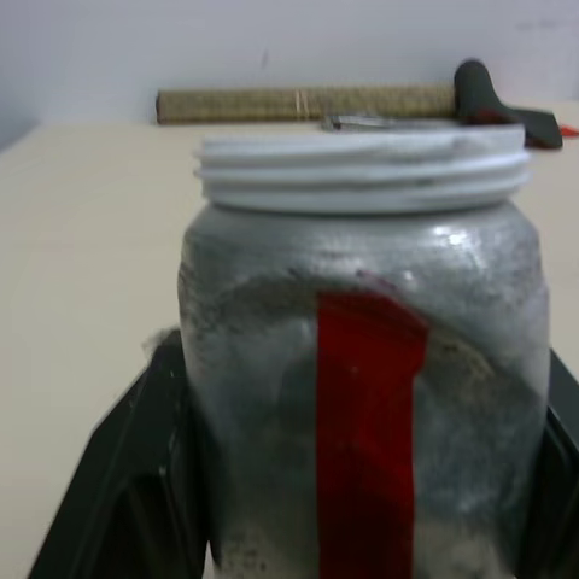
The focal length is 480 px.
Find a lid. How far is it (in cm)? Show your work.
Pixel: (457, 168)
Opposite edges: (203, 179), (526, 165)
Apparent size = √((526 − 203)² + (179 − 165)²) = 323 px
Real size ≈ 4.1 cm
Distance = focal length × real size ÷ apparent size = 480 × 4.1 ÷ 323 = 6.1 cm
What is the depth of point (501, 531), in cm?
6.2
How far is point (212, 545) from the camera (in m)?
0.069
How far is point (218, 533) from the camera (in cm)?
6.7
